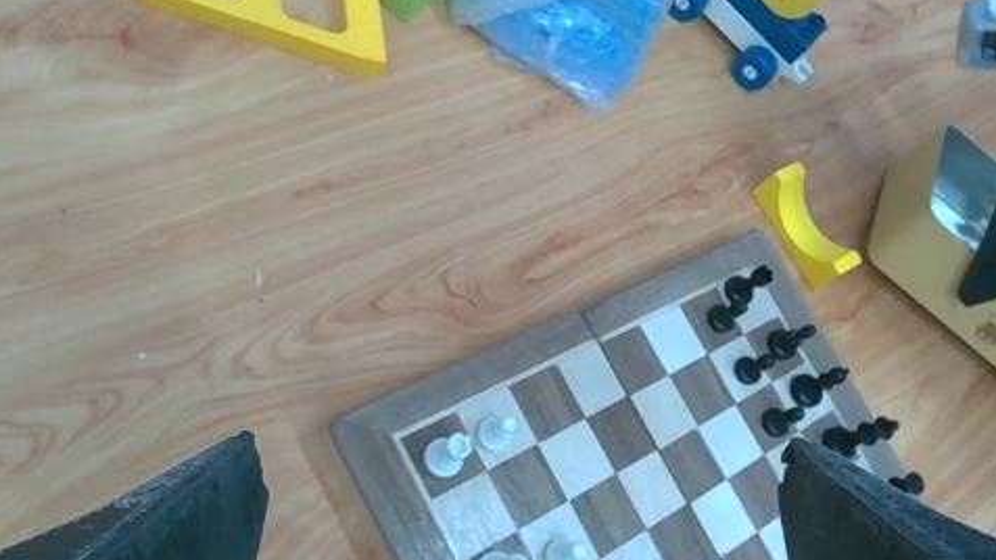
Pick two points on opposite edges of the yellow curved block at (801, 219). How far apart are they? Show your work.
Physical size ≈ 7.4 cm
Edge pixels: (773, 176), (838, 276)
Size in pixels = √((838 − 773)² + (276 − 176)²) = 119 px
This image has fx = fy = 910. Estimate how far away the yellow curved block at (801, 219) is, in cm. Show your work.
Distance from the camera = focal length × physical size ÷ size in pixels = 910 × 7.4 ÷ 119 = 56.6 cm
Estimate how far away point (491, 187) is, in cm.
50.1
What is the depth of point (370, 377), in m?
0.437
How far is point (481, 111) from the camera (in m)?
0.516
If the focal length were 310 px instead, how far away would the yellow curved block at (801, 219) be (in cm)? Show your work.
Distance from the camera = focal length × physical size ÷ size in pixels = 310 × 7.4 ÷ 119 = 19.3 cm
